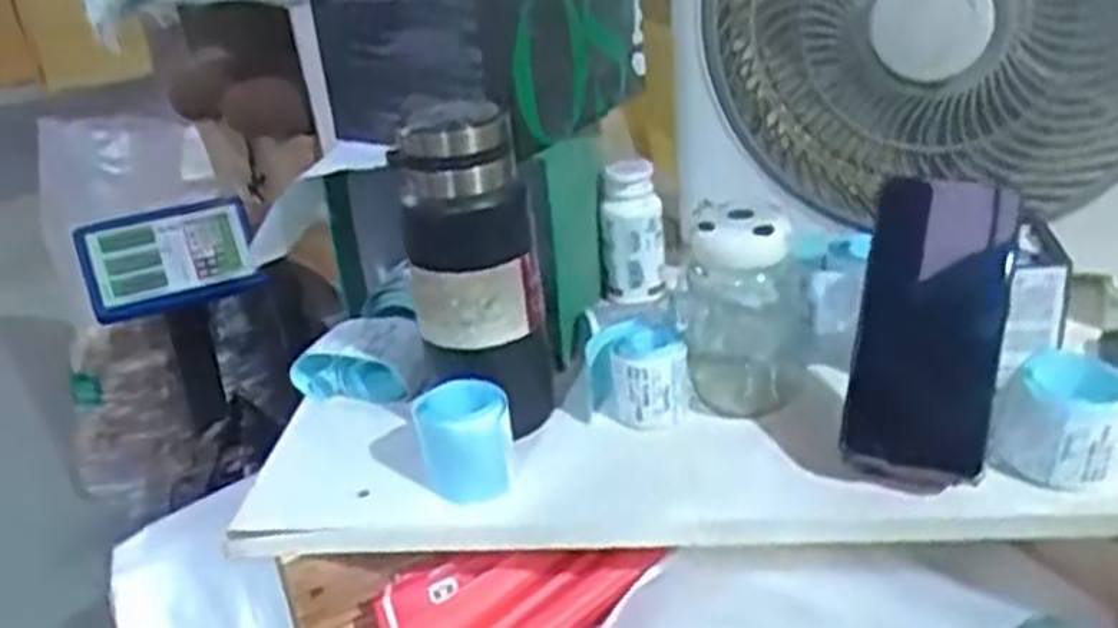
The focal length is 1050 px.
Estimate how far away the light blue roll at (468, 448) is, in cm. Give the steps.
Endpoints: (464, 378), (464, 504)
True size ≈ 7.8 cm
Size in the image = 504 - 378 = 126 px
Distance = focal length * true size / size in the image = 1050 * 7.8 / 126 = 65.0 cm
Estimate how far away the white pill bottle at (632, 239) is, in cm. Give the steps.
Endpoints: (626, 158), (638, 303)
True size ≈ 11.4 cm
Size in the image = sqrt((638 - 626)^2 + (303 - 158)^2) = 145 px
Distance = focal length * true size / size in the image = 1050 * 11.4 / 145 = 82.6 cm
